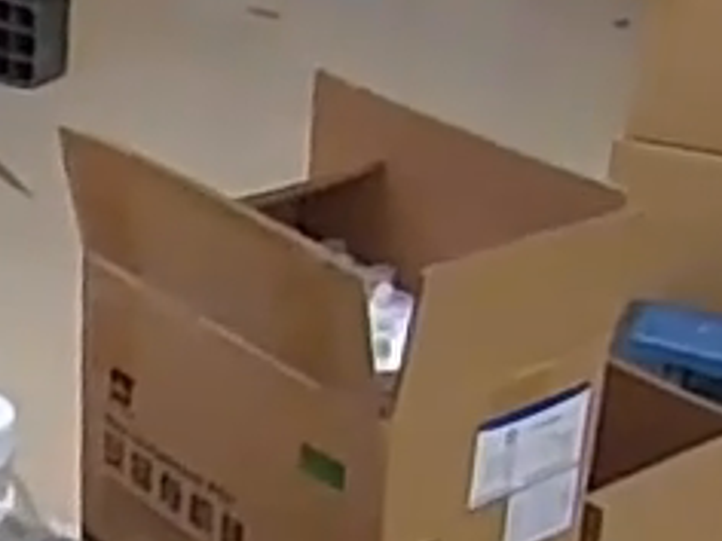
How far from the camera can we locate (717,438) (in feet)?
4.70

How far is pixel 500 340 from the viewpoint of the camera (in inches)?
42.42

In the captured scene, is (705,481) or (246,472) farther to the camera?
(705,481)

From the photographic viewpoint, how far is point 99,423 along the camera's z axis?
4.290 ft

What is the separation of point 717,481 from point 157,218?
55.9 cm

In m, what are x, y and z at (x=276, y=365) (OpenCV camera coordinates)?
(-0.055, 0.062, 1.131)

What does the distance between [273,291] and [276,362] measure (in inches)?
2.13

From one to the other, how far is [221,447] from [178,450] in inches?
1.81

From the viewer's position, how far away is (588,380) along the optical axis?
1.18m

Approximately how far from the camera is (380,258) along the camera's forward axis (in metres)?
1.34

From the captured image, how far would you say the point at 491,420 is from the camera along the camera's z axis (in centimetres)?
113.6

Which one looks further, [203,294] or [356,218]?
[356,218]

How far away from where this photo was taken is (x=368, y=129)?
1.33 metres

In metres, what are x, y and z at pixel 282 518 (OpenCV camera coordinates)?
(-0.053, 0.168, 1.170)

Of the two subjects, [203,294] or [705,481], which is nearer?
[203,294]

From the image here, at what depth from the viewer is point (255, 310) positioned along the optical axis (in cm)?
111.6

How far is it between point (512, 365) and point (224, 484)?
236 mm

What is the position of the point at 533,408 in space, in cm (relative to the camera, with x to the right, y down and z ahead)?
(11.5, 9.2, 115.7)

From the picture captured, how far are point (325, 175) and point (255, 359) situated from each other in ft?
0.84

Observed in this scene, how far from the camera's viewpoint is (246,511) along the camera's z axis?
1194 mm
